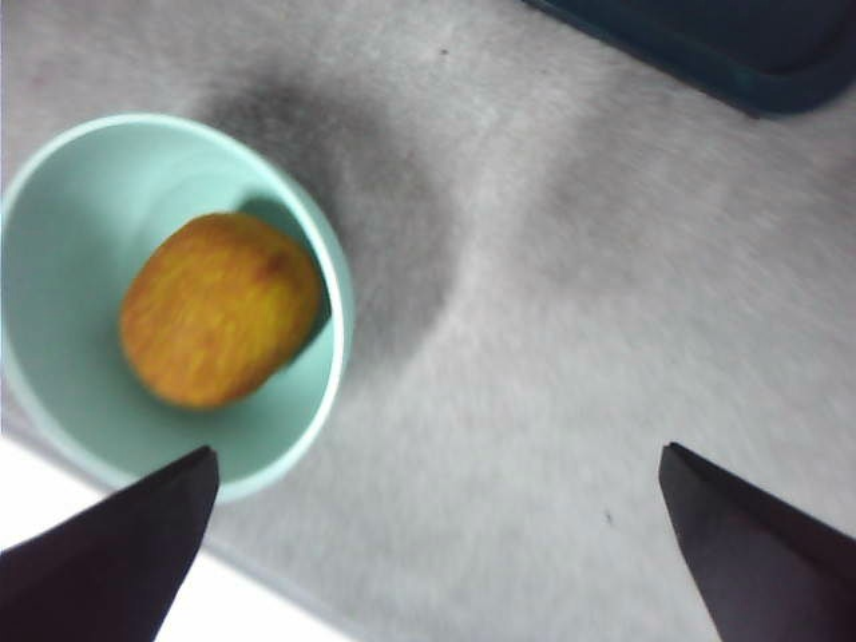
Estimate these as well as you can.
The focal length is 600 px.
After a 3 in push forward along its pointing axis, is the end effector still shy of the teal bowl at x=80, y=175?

yes

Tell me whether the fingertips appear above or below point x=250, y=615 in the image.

above

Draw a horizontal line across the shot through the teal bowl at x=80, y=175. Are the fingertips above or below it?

below

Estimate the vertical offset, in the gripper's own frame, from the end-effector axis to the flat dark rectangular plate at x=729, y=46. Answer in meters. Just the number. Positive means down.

-0.083

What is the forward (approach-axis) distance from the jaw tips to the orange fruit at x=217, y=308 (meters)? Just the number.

0.078

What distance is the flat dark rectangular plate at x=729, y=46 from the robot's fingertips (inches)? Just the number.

6.3

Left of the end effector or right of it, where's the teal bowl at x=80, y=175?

left

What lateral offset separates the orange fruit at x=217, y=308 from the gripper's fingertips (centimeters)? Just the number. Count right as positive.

-7.2

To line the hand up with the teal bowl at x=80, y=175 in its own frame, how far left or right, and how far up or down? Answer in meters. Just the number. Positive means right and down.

(-0.115, -0.045)

